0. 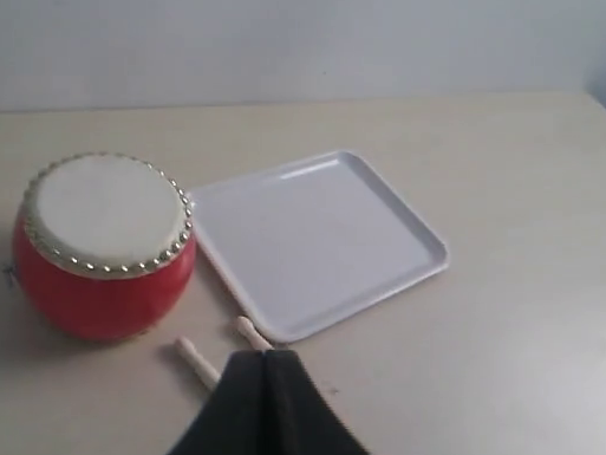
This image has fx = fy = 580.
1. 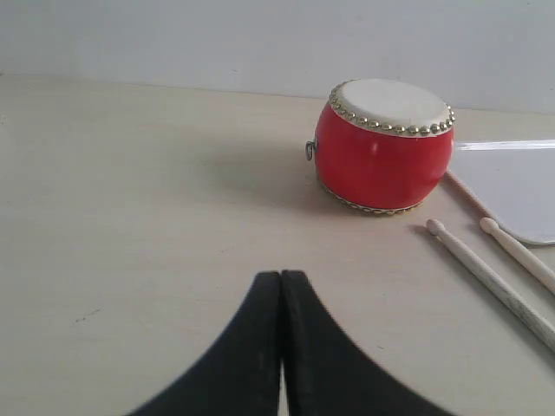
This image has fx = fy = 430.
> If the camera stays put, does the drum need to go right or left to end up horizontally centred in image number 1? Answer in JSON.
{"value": "left"}
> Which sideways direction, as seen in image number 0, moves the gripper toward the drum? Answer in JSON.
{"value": "left"}
